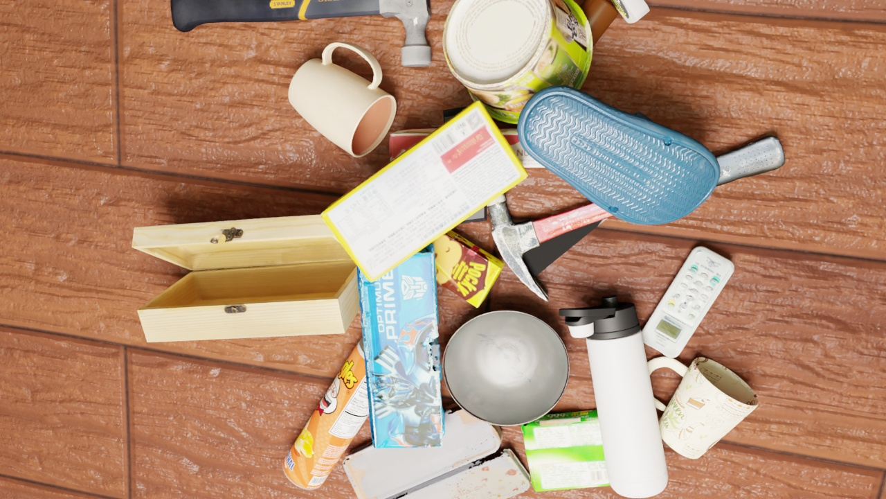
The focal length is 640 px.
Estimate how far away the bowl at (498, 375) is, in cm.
77.9
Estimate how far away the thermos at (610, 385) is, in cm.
74.0
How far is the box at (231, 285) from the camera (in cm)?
77.0
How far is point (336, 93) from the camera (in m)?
0.679
